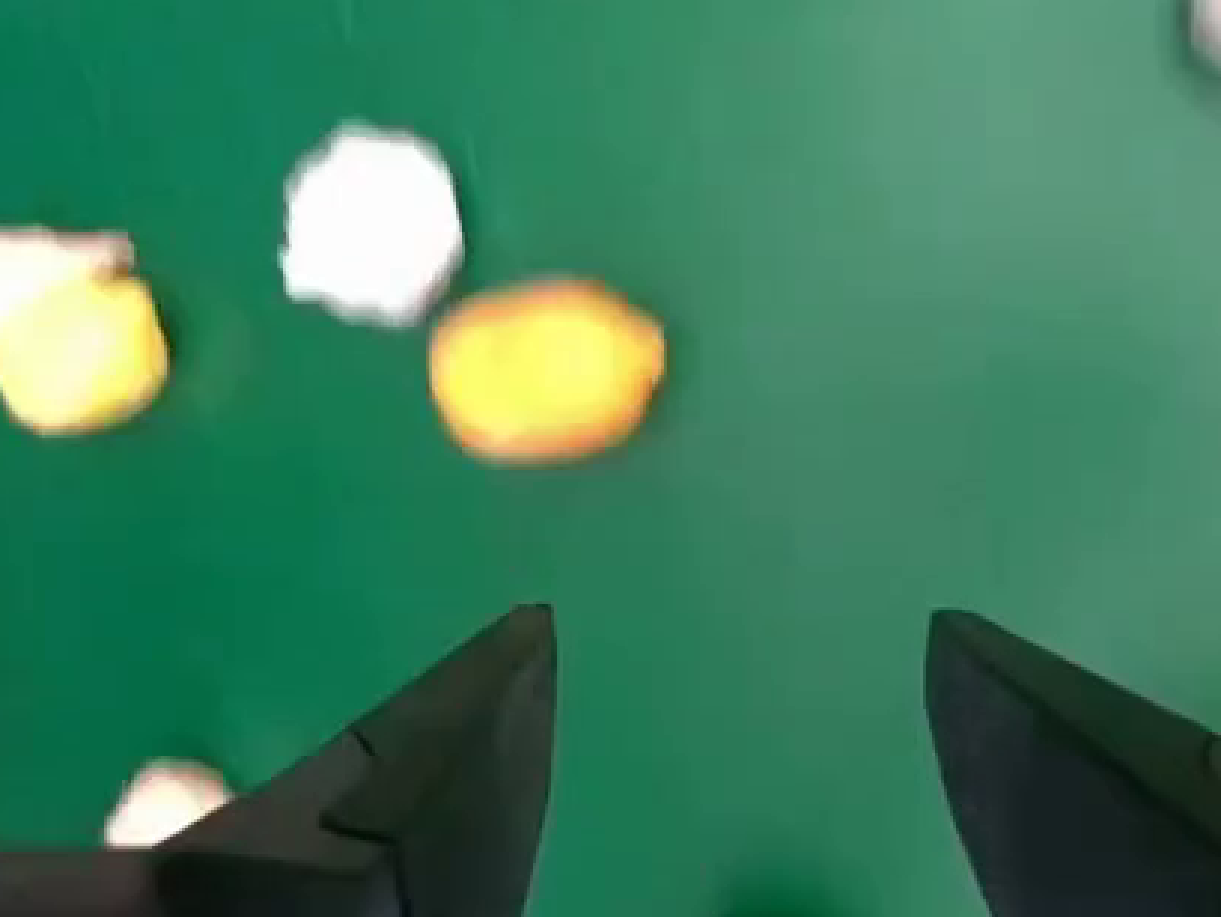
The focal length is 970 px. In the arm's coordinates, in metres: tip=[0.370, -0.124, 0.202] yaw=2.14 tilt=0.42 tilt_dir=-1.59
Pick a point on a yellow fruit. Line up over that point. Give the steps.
Yellow fruit: pixel (543, 352)
Where the gripper would land: (918, 469)
Offset right in the picture ≈ -0.106 m
Offset up in the picture ≈ 0.035 m
Picture right, in the arm's axes = (cos(yaw), sin(yaw)) = (cos(2.14), sin(2.14)) = (-0.539, 0.842)
Picture up, in the arm's axes = (-sin(yaw), cos(yaw)) = (-0.842, -0.539)
Move = offset right × picture right + offset up × picture up = -0.106 × (-0.539, 0.842) + 0.035 × (-0.842, -0.539) = (0.028, -0.108) m
Target = tip + move = (0.370, -0.124) + (0.028, -0.108) = (0.398, -0.232) m
Distance to move = √(0.028² + (-0.108)²) = 0.112 m
Lined up before moving (within 0.02 m)? 0.112 ≥ 0.02, so no
